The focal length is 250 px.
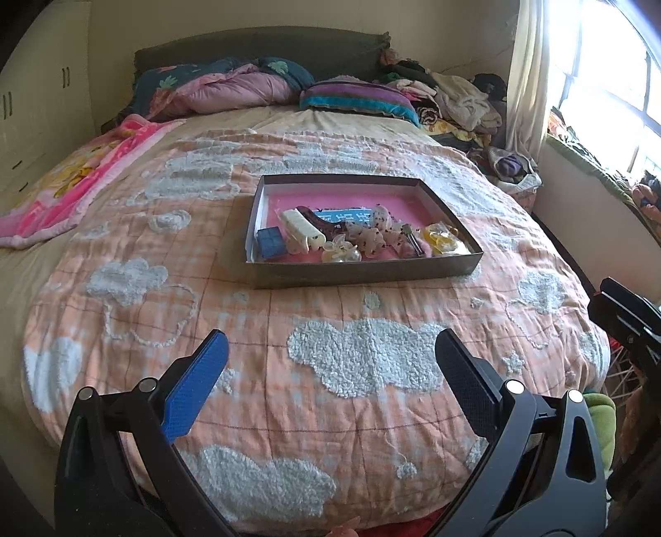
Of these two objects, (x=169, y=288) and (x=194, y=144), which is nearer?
(x=169, y=288)

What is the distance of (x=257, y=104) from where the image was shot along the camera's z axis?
3.653 ft

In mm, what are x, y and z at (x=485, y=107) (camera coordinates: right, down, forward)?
(1143, -1147, 1354)

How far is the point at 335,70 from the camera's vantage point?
158.5 centimetres

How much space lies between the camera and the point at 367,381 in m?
0.215

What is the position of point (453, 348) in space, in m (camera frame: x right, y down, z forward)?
(0.051, 0.035, 0.092)

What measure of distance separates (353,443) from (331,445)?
1.8cm

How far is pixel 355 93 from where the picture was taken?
105.0 centimetres

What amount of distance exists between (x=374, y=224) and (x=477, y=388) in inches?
11.40

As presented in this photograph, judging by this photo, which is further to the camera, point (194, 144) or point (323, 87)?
point (323, 87)

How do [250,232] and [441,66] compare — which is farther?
[441,66]

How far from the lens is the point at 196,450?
0.493ft

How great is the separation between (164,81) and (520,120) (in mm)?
2265

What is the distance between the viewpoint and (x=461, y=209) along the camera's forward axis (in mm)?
469

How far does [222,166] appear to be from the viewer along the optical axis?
0.486 meters

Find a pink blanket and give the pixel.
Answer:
(83, 178)

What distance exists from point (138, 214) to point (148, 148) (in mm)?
521

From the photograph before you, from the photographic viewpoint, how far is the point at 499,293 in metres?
0.309

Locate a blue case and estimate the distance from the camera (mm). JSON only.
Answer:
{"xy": [271, 244], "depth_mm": 298}
